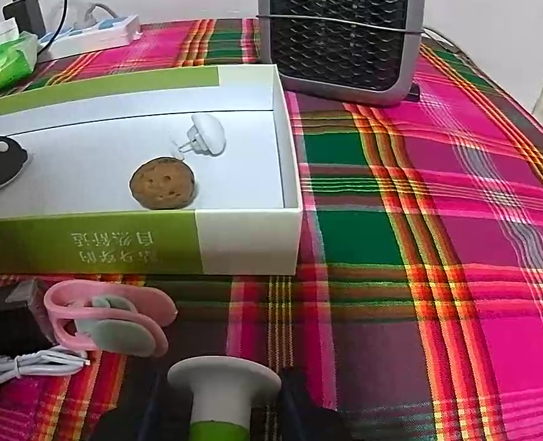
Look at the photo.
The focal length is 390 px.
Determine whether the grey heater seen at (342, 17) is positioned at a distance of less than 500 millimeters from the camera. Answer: yes
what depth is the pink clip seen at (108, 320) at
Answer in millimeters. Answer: ~114 millimeters
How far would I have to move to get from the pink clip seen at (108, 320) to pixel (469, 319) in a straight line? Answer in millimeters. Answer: ~141 millimeters
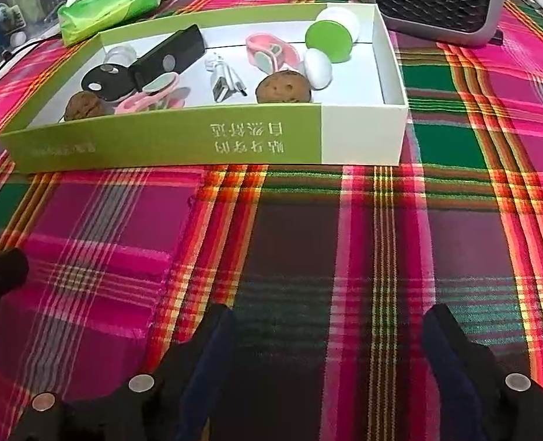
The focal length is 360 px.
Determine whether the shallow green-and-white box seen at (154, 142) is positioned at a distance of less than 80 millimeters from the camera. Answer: no
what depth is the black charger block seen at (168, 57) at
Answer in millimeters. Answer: ~232 millimeters
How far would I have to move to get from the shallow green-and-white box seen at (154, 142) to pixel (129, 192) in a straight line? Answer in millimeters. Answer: ~30 millimeters
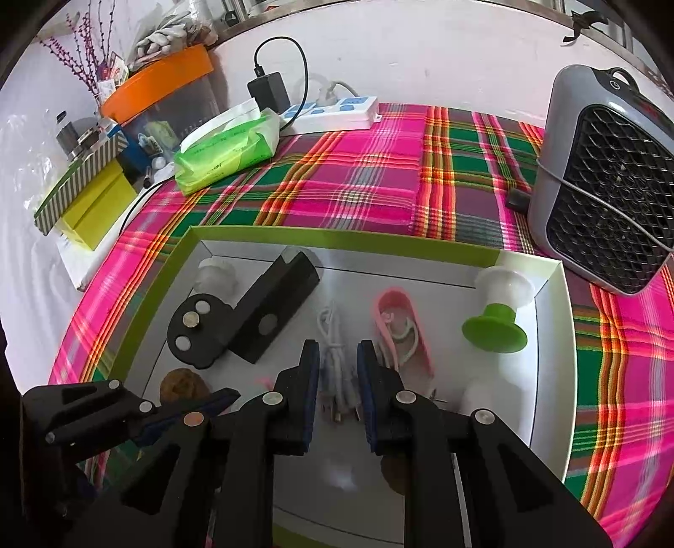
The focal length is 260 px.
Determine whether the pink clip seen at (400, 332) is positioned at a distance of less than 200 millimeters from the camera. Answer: yes
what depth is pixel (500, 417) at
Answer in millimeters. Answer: ~94 millimeters
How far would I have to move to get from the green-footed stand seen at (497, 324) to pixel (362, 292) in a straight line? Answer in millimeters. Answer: ~78 millimeters
